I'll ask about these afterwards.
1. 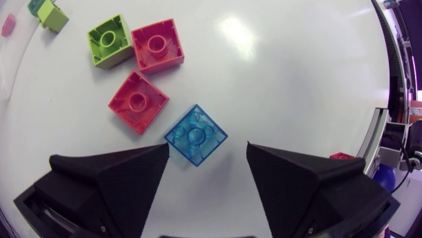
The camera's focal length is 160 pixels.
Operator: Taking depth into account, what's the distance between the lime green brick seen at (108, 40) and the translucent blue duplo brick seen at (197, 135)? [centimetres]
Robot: 9.9
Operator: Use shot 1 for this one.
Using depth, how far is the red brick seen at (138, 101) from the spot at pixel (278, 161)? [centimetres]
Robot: 9.5
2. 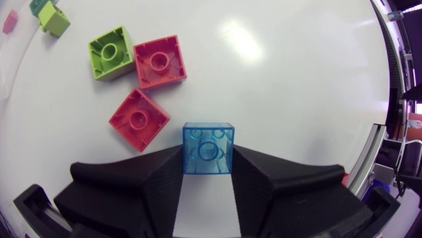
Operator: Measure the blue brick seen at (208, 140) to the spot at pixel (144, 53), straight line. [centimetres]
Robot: 7.4
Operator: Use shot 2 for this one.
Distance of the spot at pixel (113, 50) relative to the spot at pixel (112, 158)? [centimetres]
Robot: 9.0
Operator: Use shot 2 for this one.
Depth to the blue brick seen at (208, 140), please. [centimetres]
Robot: 9.7
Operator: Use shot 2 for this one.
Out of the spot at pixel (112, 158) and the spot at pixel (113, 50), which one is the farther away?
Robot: spot at pixel (112, 158)
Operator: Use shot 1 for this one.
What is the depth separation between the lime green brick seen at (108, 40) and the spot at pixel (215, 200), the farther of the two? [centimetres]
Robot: 5.0
